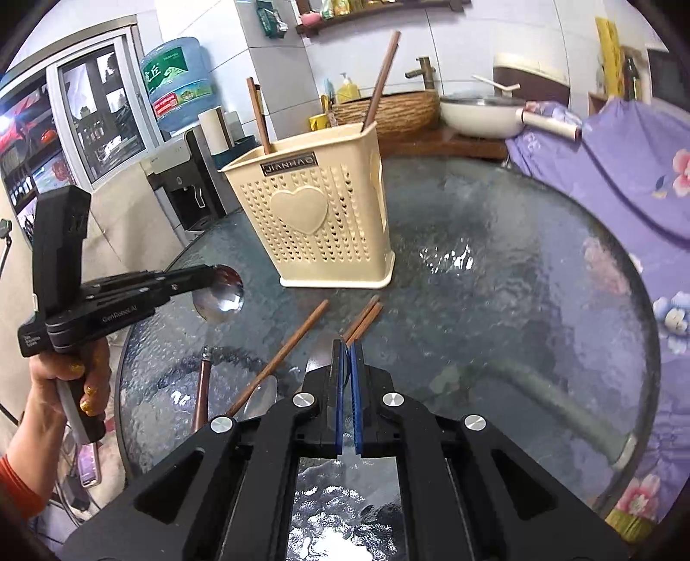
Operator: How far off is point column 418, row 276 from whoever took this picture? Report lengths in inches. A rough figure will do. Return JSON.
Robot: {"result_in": 11}
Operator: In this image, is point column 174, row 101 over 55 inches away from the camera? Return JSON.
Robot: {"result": false}
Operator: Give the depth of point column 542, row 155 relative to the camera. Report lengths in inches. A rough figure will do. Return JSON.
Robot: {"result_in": 20}
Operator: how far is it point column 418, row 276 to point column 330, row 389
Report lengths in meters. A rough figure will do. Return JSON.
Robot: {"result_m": 0.22}
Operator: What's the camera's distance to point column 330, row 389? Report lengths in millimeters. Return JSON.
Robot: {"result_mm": 87}
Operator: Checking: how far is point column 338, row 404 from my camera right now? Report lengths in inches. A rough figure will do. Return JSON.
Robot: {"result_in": 3}
